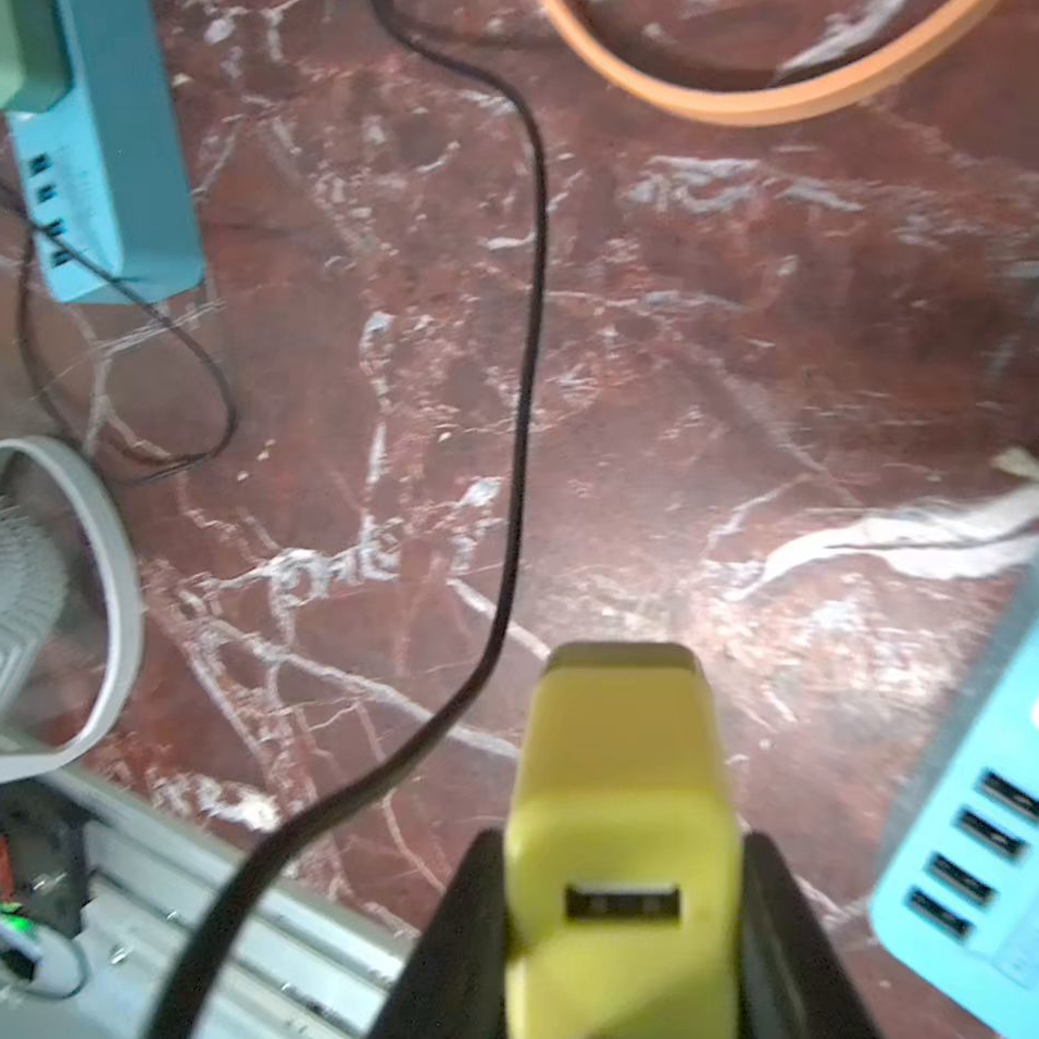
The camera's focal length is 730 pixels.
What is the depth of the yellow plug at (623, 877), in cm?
7.8
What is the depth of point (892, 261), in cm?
17.0
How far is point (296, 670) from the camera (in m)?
0.286
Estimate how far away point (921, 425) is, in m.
0.171
